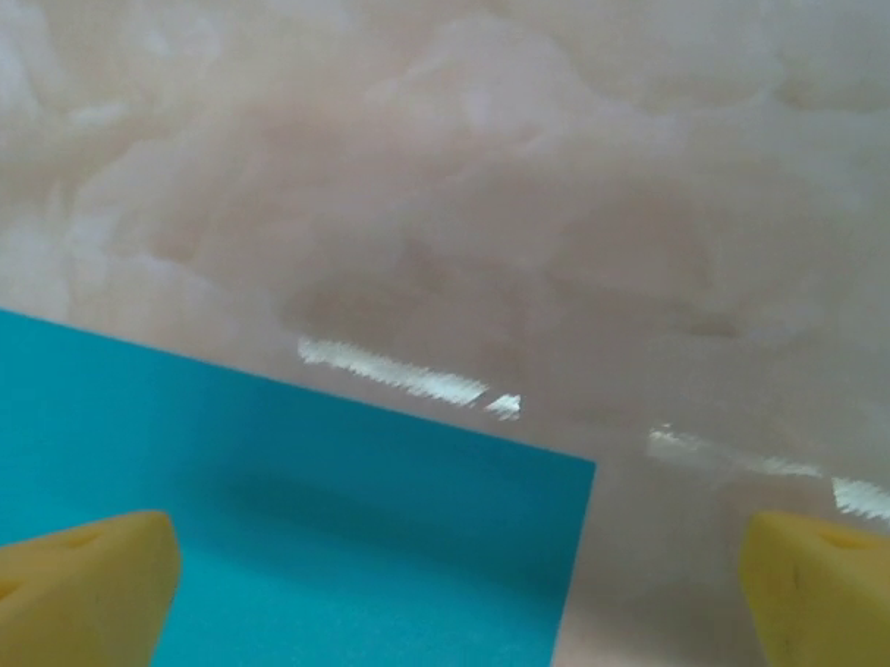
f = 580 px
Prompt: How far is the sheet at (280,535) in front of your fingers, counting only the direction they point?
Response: 1.6 centimeters

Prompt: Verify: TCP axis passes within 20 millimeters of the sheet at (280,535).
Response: no

